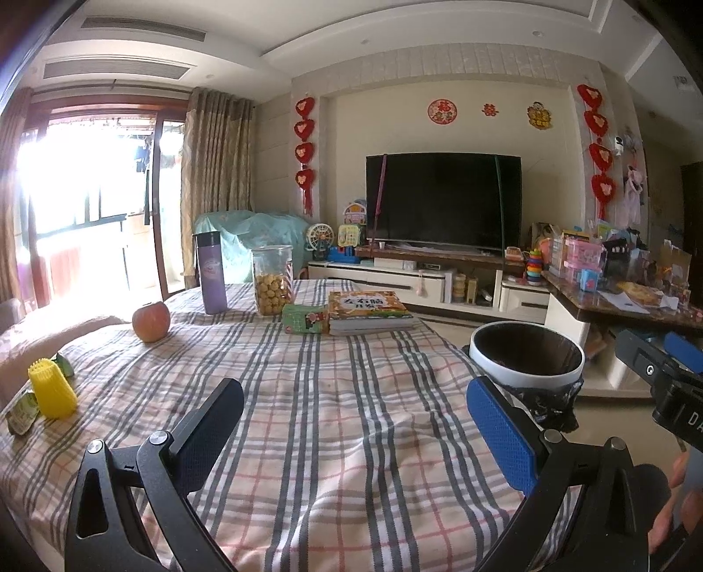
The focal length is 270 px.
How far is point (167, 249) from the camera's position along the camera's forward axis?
209.2cm

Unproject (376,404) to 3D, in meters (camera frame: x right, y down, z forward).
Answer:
(0.024, 0.113, 0.289)

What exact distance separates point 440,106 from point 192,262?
253.4 centimetres

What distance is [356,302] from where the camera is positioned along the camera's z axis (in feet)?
1.873

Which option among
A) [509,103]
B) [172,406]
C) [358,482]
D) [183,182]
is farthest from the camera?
[183,182]

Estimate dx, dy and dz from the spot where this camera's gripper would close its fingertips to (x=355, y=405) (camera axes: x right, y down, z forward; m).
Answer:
(0.001, 0.079, 0.155)

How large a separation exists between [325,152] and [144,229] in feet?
7.739

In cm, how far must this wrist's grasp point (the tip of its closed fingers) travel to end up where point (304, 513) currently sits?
13.1

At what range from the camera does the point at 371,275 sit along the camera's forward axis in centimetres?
197.7

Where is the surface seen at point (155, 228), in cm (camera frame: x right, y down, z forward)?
(-179.2, -66.9, 189.2)

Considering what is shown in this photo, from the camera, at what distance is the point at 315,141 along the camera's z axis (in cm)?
214.7

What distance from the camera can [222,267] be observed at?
1.904ft

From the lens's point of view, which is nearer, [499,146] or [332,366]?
[332,366]

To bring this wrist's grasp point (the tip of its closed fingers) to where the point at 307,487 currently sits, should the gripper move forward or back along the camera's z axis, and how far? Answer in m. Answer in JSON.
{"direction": "forward", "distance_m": 0.050}

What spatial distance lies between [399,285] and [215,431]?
1867 mm

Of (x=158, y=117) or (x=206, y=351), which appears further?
(x=158, y=117)

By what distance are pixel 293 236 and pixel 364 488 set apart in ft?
7.118

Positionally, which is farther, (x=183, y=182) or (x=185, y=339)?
(x=183, y=182)

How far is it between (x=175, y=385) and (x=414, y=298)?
1.711 metres

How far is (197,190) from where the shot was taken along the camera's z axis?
2.056 m

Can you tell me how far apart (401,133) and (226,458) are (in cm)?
235.5

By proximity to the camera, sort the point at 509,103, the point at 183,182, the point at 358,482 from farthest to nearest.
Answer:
the point at 183,182
the point at 509,103
the point at 358,482

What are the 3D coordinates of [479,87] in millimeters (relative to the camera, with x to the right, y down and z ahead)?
(991, -1716, 1491)

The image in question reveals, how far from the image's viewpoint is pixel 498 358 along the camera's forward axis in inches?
17.58

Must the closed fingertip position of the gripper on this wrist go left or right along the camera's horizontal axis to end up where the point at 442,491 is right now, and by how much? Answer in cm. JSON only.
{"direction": "right", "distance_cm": 7.0}

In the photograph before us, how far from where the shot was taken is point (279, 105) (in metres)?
2.288

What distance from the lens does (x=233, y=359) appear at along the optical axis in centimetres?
38.3
